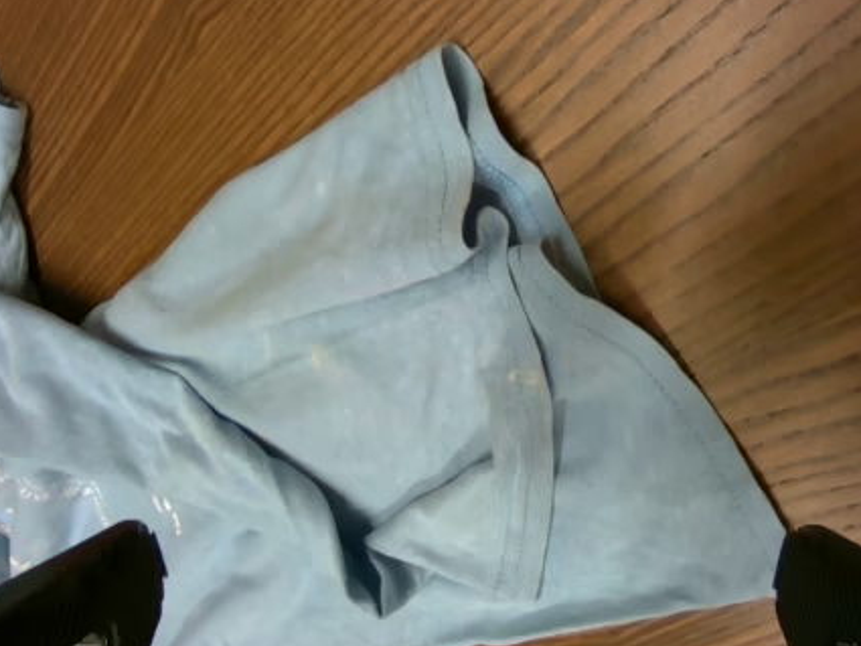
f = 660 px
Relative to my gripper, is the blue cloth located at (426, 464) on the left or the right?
left
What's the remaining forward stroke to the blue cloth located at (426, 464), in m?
0.129
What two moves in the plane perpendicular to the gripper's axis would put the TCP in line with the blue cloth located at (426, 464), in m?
left 0.016 / down 0.081
